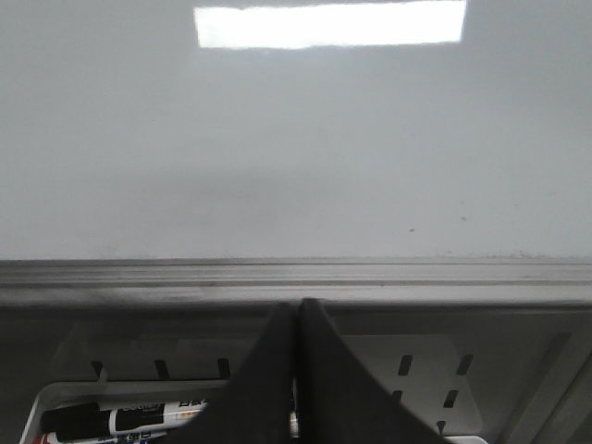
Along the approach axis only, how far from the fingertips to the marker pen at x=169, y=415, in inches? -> 3.2 inches
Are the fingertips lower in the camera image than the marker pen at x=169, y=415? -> no
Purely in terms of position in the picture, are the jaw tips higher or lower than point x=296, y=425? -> higher
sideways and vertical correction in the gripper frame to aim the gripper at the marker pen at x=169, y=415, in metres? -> 0.065 metres to the left / 0.105 metres down
